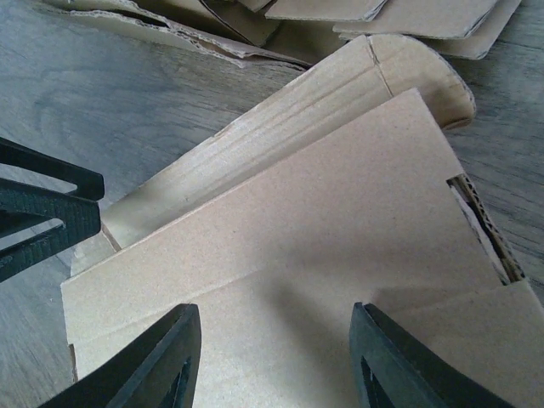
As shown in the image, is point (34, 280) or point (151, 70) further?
point (34, 280)

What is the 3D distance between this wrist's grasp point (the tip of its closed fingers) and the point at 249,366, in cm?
2.7

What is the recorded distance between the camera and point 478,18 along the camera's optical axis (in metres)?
0.114

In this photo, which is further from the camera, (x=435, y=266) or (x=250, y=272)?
(x=250, y=272)

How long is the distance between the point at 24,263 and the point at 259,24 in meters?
0.160

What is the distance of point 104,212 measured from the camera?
203 mm

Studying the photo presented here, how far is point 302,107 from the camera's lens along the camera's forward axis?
0.454 feet

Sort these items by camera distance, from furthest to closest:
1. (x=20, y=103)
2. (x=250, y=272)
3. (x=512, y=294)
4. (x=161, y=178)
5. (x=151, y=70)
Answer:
(x=20, y=103)
(x=151, y=70)
(x=161, y=178)
(x=250, y=272)
(x=512, y=294)

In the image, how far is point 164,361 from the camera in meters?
0.072

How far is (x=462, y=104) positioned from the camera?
0.111m

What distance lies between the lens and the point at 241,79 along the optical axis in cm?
19.8

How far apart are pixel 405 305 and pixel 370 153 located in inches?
1.80

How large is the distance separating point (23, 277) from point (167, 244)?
0.755 ft

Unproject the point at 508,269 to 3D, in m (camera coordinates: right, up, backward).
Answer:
(0.061, -0.017, -0.084)

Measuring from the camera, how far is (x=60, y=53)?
1.010 feet

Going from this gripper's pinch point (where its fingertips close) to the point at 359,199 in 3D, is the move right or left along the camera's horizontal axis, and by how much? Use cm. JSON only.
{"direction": "right", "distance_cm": 2.6}

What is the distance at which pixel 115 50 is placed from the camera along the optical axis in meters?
0.266

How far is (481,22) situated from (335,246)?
94 mm

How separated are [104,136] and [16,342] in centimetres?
18.7

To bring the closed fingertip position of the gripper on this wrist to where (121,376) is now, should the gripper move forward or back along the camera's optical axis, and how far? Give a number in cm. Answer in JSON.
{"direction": "back", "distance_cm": 3.8}

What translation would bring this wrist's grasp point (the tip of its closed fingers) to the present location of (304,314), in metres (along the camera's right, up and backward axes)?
(0.009, -0.001, -0.009)

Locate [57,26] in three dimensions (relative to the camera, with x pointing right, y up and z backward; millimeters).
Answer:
(-207, 172, -319)

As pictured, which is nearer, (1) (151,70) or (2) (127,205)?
(2) (127,205)

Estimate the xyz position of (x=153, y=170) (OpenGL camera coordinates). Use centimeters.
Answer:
(-7.9, 2.3, -22.3)

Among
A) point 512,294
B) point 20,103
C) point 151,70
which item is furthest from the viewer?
point 20,103

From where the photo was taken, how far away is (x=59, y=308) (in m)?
0.251

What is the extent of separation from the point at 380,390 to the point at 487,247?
46 mm
